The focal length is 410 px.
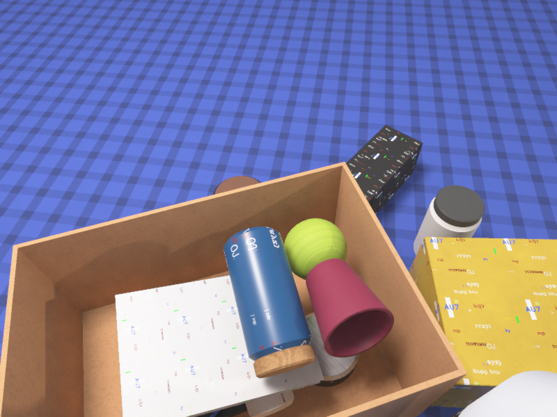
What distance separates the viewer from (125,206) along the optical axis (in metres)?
0.681

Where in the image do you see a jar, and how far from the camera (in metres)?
(451, 215), 0.503 metres

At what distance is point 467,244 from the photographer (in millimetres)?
501

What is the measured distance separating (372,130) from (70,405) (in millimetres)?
640

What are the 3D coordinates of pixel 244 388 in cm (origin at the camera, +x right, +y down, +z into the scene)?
(-3.4, 17.6, 39.7)

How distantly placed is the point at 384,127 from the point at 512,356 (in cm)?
38.9

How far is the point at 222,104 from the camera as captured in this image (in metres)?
0.838

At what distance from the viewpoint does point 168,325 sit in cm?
41.8

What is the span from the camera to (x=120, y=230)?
18.05 inches

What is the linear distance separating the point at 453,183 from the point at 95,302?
1.928 ft

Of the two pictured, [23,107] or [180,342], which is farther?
[23,107]

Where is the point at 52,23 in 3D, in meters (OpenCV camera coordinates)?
(-0.591, -0.486, 1.065)

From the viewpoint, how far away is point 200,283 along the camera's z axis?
0.450 metres

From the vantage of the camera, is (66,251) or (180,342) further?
(66,251)

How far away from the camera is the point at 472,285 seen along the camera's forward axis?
468 mm

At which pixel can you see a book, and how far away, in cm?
(191, 353), 40.6 cm

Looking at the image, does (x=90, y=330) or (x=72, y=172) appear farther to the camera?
(x=72, y=172)

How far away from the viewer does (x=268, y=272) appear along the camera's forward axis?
395 mm

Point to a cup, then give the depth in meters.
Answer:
[343, 302], 0.375 meters

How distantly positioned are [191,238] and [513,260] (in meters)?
0.391
